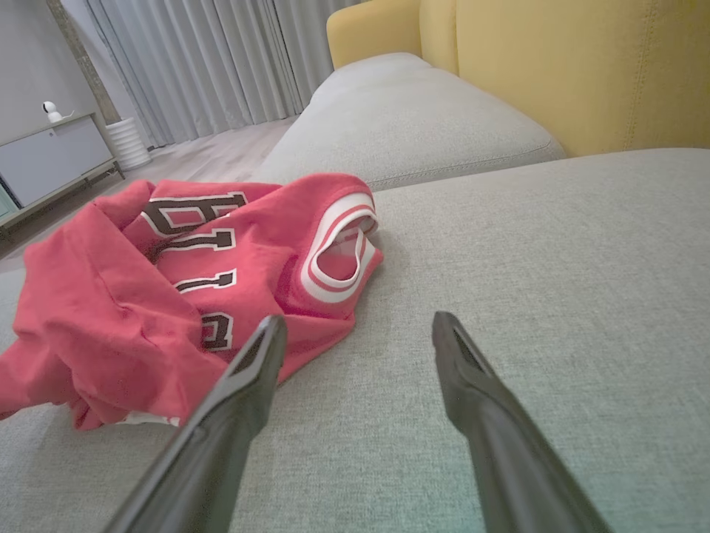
1. How much farther away does pixel [184, 135] sit than pixel [611, 216]? Tell me briefly.
About 342 centimetres.
2. Range to pixel [640, 212]? Tell me briefly.
About 26 centimetres.
3. Estimate how far pixel [110, 127] lies from pixel [184, 135] in the physical scene. Tell me briefly.
Somewhere around 93 centimetres.
4. how far away is pixel [110, 127] from the camera in this shot
Tell me briefly.
About 281 centimetres from the camera.
5. Figure out the depth difference between pixel [59, 92] and the closer pixel [421, 260]
Answer in a sentence.
Depth difference is 236 centimetres.
6. In this picture, how far from the camera is pixel [220, 104]? Answer in a sentence.
The depth is 351 centimetres.
